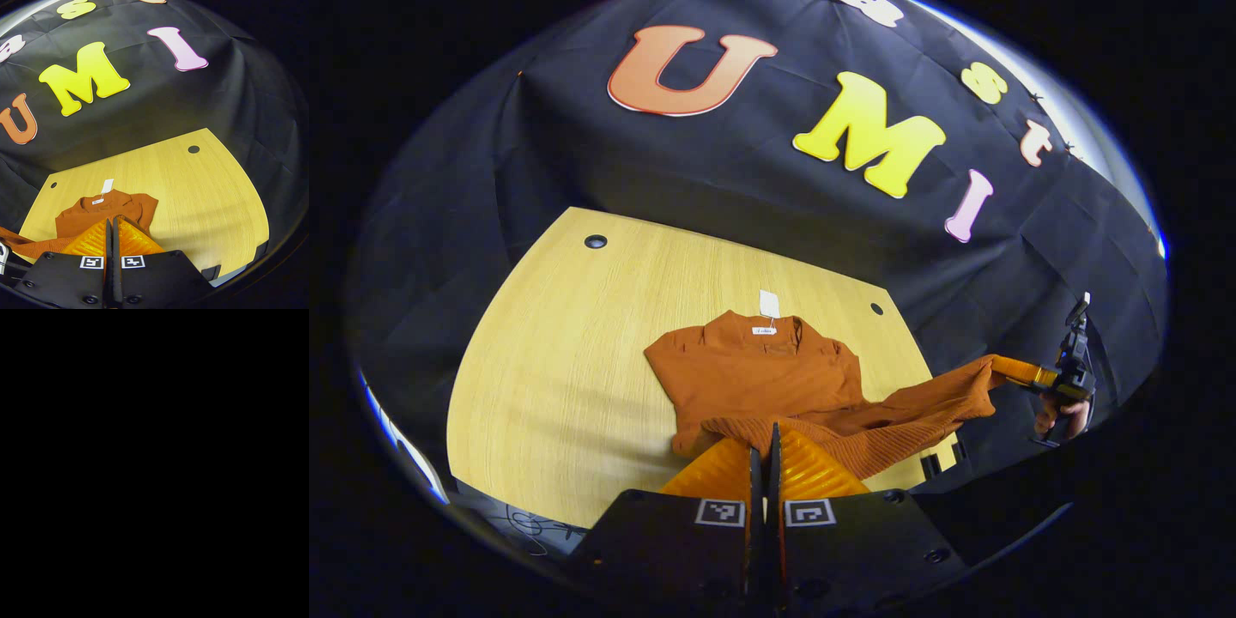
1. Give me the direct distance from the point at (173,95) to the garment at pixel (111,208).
I'd say 58.4 centimeters.
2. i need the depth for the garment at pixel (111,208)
Approximately 45.2 centimeters.
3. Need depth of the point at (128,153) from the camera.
Estimated at 75.2 centimeters.
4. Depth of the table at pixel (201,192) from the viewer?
I'd say 44.9 centimeters.
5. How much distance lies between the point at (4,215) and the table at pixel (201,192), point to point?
They're about 122.7 centimeters apart.
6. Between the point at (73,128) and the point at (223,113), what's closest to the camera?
The nearer one is the point at (73,128).
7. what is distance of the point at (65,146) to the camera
Close to 60.3 centimeters.
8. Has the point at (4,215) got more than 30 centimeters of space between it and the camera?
Yes
